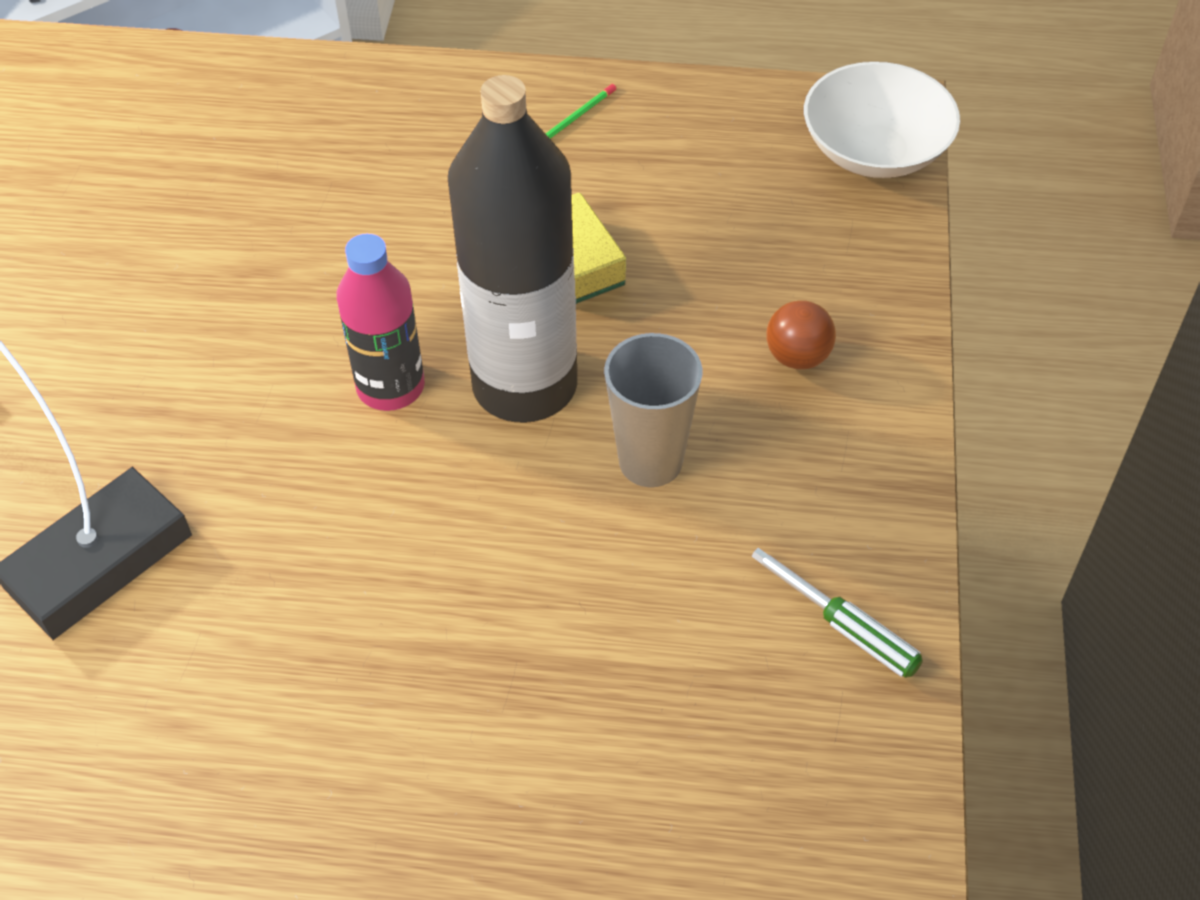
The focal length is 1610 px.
[request] What's the camera depth reading for the point at (x=792, y=541)? (Unit: metres) Leave out the unit.
[reply] 1.23
[request] What's the distance from my viewpoint to the ball at (x=801, y=334)? (Unit: metres) Leave out the unit.
[reply] 1.29
[request] distance from camera to the bottle at (x=379, y=327)? (Unit: metres) Leave out the unit.
[reply] 1.23
[request] What is the distance between the bottle at (x=379, y=327) and the cup at (x=652, y=383), measured point to point? (Unit: metres) Leave out the unit.
[reply] 0.21
[request] Checking: how far is the point at (x=648, y=401) from my camera right now? (Unit: metres) Leave out the unit.
[reply] 1.26
[request] Tell me how far it is between the pencil at (x=581, y=110) and the point at (x=513, y=126). (Unit: metres) Leave out the unit.
[reply] 0.44
[request] Which of the pencil at (x=581, y=110) and the point at (x=59, y=628) is at the front, depth-wise?
[reply] point at (x=59, y=628)
[request] If I drew a straight line from the point at (x=821, y=125) to the ball at (x=801, y=334), how long would it be? (Unit: metres) Leave out the unit.
[reply] 0.28
